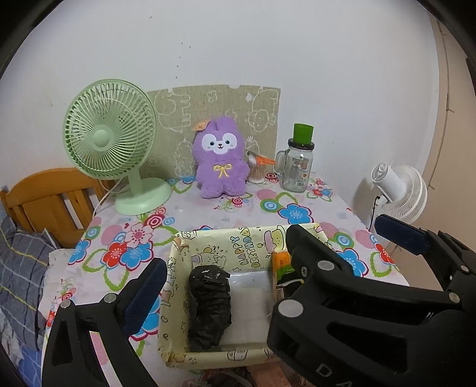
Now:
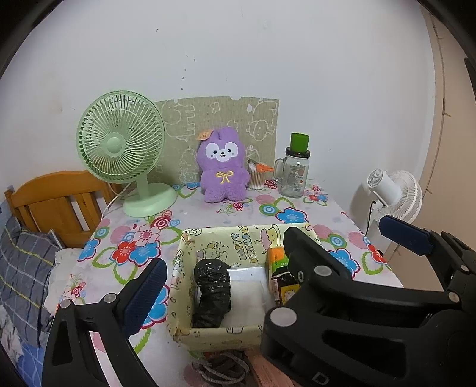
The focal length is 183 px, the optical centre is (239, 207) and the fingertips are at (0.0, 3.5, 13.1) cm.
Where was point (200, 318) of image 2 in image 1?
[197, 335]
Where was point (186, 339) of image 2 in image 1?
[181, 366]
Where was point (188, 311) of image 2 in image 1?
[183, 327]
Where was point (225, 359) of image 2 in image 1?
[226, 378]
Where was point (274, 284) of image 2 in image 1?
[280, 294]
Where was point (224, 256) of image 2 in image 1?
[223, 261]
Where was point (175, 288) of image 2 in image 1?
[166, 304]
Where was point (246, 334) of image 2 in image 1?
[250, 360]
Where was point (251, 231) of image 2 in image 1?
[253, 233]
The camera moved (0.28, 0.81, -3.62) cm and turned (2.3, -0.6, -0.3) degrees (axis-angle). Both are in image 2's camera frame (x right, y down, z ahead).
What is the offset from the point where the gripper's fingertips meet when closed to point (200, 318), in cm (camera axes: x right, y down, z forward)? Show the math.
In image 1: (197, 335)
Lens distortion: too large to triangulate
Depth by eye ≈ 18.7 cm
Right of the camera ≈ -4.7 cm
Down from the camera ≈ 13.3 cm
From the fingertips = (right, down, depth) − fingertips = (-4.7, 13.3, 18.7) − (0.0, 3.5, 13.1) = (-4.7, 9.8, 5.6) cm
Would closing now pinch that exact spot? no
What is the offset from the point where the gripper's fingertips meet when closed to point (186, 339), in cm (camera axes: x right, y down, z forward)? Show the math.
In image 1: (181, 366)
Lens distortion: too large to triangulate
Depth by eye ≈ 13.0 cm
Right of the camera ≈ -4.8 cm
Down from the camera ≈ 12.0 cm
From the fingertips = (right, down, depth) − fingertips = (-4.8, 12.0, 13.0) − (0.0, 3.5, 13.1) = (-4.8, 8.5, -0.1) cm
Would closing now pinch that exact spot? no
